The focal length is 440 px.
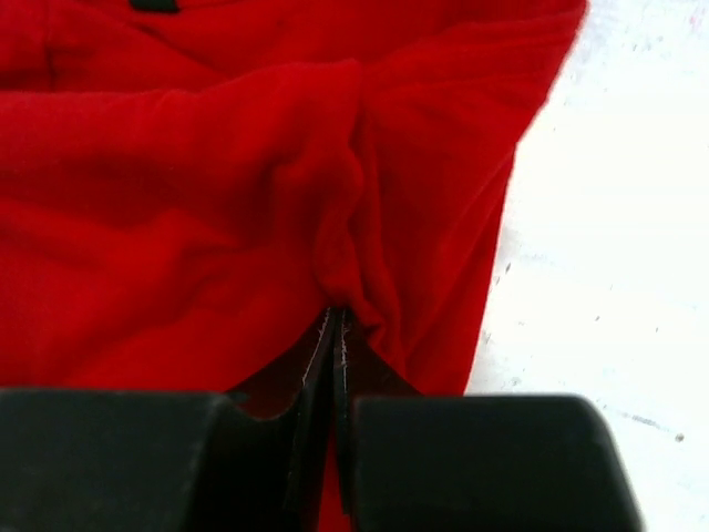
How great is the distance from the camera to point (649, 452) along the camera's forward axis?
15.3 cm

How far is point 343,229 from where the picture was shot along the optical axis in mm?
126

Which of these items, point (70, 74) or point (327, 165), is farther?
point (70, 74)

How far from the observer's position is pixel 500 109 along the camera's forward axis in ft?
0.419

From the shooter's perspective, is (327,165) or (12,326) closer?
(327,165)

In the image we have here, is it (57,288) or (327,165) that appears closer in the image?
(327,165)

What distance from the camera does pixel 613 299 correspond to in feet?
0.472

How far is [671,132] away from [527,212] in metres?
0.047

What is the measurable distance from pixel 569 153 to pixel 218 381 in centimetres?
13.8

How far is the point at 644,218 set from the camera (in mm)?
137

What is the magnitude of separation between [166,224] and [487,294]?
0.106m

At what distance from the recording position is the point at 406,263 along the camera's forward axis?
13.5 centimetres

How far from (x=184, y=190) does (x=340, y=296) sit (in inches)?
2.21

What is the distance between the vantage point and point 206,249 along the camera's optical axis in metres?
0.137

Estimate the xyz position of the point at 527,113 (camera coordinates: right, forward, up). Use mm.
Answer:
(51, 127, 47)

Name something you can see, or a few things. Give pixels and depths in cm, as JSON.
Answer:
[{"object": "cloth", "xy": [222, 200], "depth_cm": 12.7}]

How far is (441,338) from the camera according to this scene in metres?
0.145

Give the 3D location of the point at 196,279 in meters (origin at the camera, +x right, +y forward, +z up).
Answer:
(-0.051, 0.140, -0.002)
